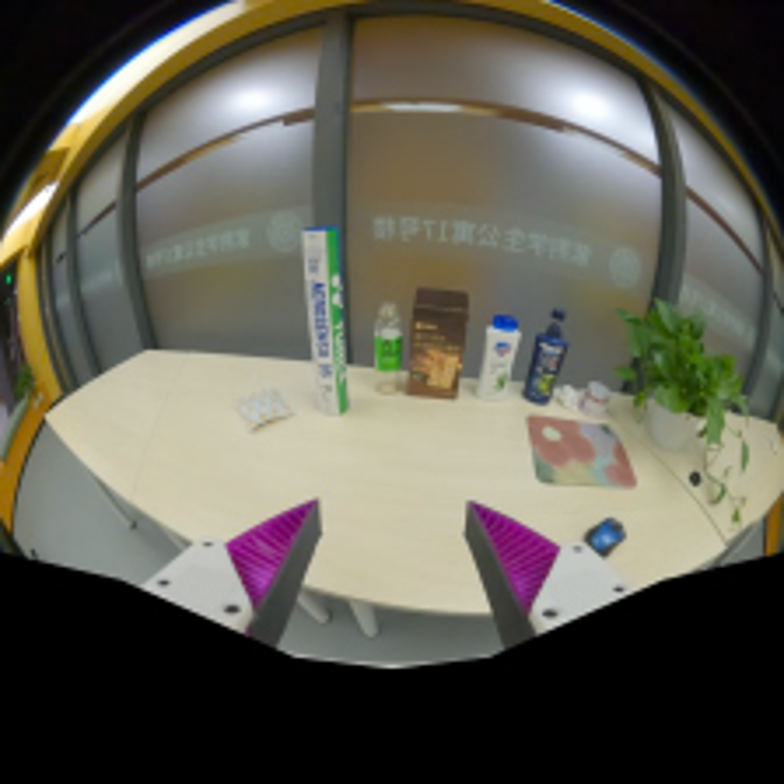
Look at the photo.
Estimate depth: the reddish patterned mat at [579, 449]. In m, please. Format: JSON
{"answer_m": 0.564}
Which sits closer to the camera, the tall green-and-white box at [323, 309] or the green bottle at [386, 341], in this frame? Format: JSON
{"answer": "tall green-and-white box"}
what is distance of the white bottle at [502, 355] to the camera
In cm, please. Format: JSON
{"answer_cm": 64.6}
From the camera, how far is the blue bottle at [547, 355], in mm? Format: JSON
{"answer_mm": 629}
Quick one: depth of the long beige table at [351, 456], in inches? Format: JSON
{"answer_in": 22.2}
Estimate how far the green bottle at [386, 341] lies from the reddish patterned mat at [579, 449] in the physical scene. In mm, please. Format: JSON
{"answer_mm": 487}
